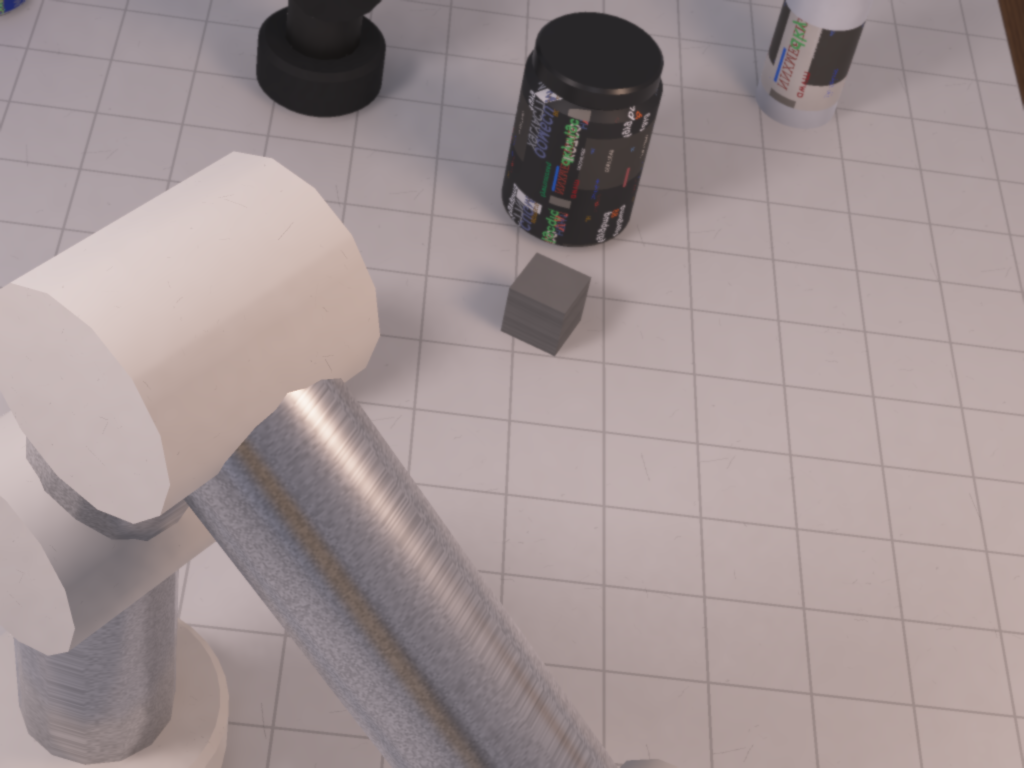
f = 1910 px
Operator: So how far away from us is pixel 157,152 in this picture? Answer in a sentence.
Robot: The camera is 1144 mm from pixel 157,152.
Operator: What's the z-distance of the jar at 582,129 from the camera? Tell me briefly.
Robot: Approximately 1067 mm.
Operator: Of the cube at 545,304 and pixel 323,300, which has the smaller depth? Answer in a sentence.
Robot: It looks like pixel 323,300 is nearer.
